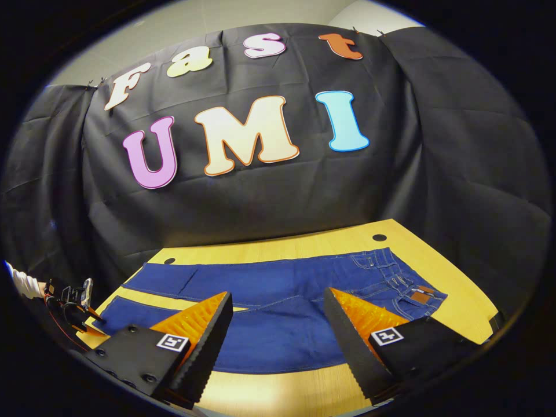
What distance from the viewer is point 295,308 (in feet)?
1.101

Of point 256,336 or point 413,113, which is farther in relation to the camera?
point 413,113

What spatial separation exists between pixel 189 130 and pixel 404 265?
2.889 ft

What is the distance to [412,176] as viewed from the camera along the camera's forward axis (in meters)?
0.735

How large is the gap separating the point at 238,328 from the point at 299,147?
2.213ft

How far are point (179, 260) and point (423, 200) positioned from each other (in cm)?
120.1

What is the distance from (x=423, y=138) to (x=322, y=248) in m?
0.851

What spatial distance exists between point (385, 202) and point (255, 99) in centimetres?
76.0

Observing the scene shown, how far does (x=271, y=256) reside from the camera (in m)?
0.625

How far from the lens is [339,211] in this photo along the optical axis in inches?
29.70

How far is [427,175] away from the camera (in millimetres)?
735

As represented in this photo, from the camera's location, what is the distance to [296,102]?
2.076 ft

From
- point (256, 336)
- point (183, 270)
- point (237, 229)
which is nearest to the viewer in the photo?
point (256, 336)

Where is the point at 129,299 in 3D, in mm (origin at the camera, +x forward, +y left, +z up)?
(381, 470, -322)

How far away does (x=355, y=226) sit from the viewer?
753 mm

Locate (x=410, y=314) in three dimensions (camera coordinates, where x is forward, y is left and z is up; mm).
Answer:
(239, -261, -234)

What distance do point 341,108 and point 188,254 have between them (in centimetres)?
94.2

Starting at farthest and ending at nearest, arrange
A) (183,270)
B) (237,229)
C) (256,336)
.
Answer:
(237,229) → (183,270) → (256,336)

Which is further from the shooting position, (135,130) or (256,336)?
(135,130)

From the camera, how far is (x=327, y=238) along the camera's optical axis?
0.696m

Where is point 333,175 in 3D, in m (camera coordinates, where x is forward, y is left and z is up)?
(0.708, -0.221, 0.150)

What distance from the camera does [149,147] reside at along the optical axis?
598mm
